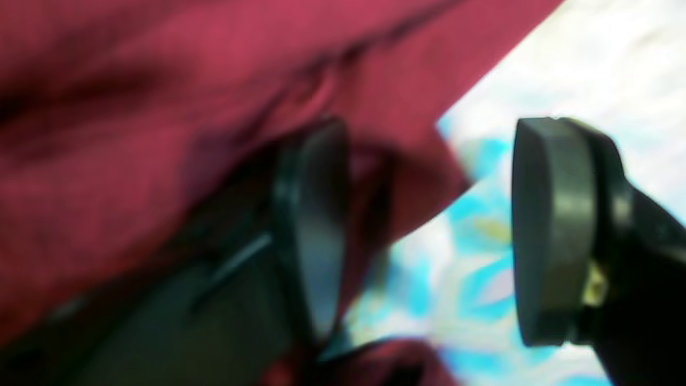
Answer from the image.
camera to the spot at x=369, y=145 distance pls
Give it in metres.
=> 0.141 m.
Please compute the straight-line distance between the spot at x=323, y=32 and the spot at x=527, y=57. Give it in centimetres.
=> 5.7 cm.
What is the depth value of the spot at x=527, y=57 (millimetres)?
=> 144 mm.
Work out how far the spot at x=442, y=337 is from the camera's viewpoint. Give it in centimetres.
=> 14.5 cm.
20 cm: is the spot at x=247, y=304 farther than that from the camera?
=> No.
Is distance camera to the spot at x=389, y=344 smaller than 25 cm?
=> Yes.
